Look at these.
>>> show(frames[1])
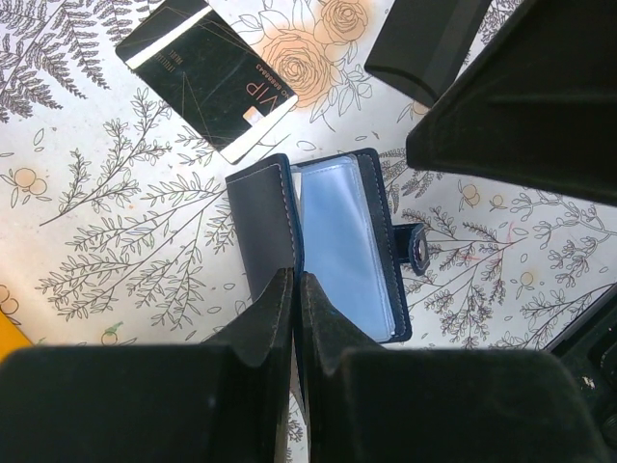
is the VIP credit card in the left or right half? left
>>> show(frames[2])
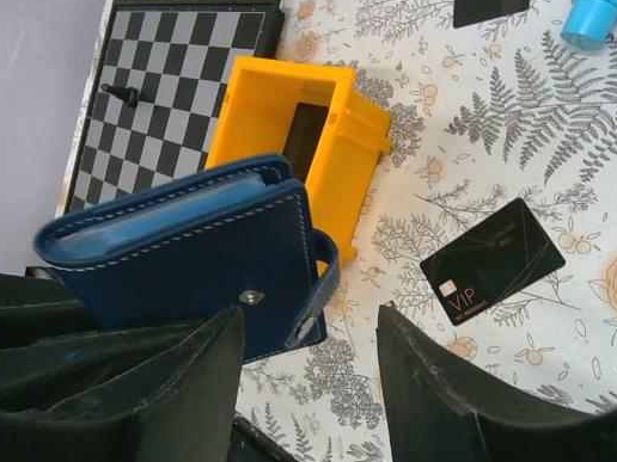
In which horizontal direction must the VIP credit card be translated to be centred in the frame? left
